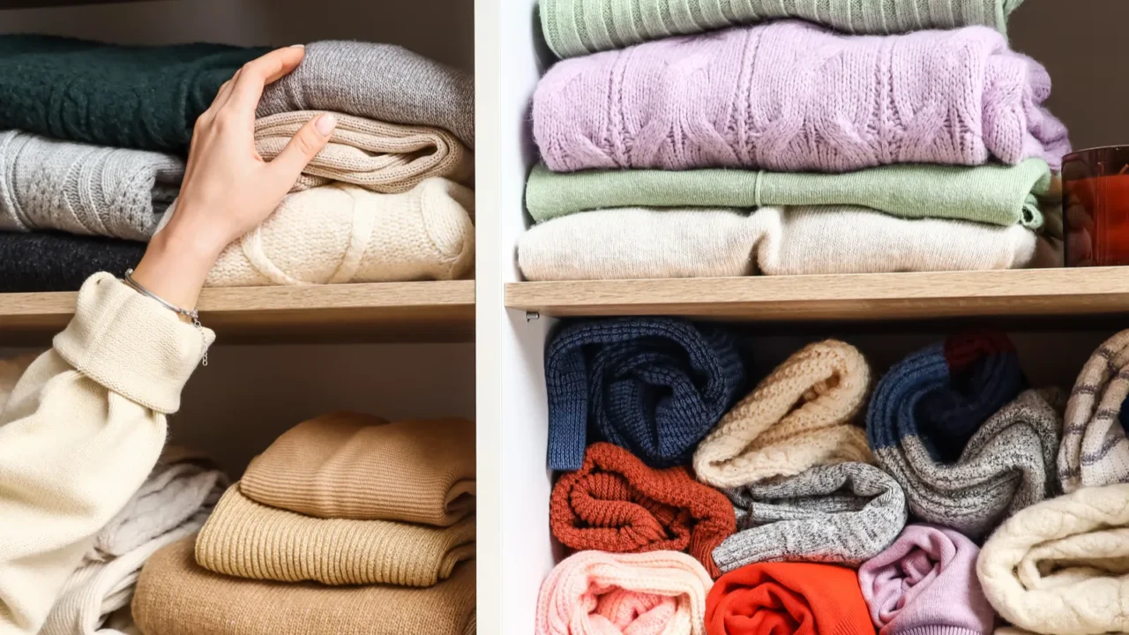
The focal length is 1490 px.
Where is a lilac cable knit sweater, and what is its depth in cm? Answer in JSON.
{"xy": [799, 101], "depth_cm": 95.2}
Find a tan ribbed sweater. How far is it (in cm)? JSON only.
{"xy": [327, 546], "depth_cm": 106.6}
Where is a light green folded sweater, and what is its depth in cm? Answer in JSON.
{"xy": [805, 191], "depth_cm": 96.7}
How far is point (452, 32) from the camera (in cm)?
133.9
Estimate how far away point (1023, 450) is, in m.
0.997
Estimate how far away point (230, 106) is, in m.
1.046
